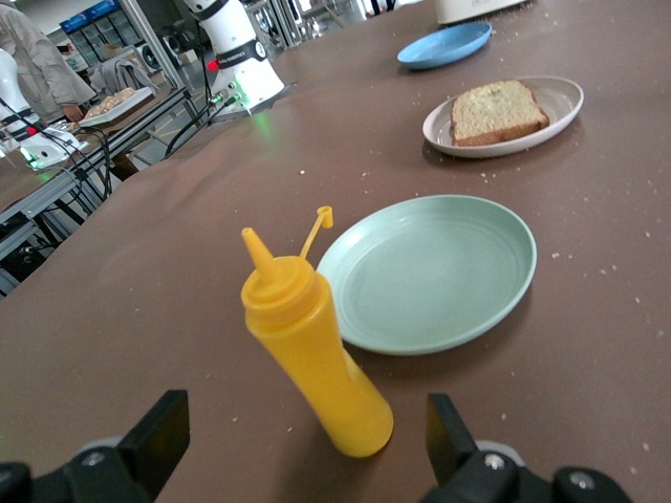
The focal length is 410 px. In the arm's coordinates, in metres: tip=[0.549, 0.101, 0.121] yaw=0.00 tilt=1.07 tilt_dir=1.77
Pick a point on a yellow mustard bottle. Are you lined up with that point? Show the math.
Yellow mustard bottle: at (287, 299)
Going straight down, the gripper lands: below the picture
Error right in the picture ~ -0.005 m
Error up in the picture ~ 0.040 m
Picture right, in the arm's axes = (cos(yaw), sin(yaw)) = (cos(0.00), sin(0.00)) = (1.000, 0.000)
Picture up, in the arm's axes = (-sin(yaw), cos(yaw)) = (0.000, 1.000)
Move = error right * picture right + error up * picture up = -0.005 * (1.000, 0.000) + 0.040 * (0.000, 1.000) = (-0.005, 0.040) m
Target = tip + move = (0.549, 0.101) + (-0.005, 0.040) = (0.544, 0.141) m
Length of the move = sqrt((-0.005)**2 + 0.040**2) = 0.040 m
Lined up (within 0.02 m)? 0.040 >= 0.02, so no
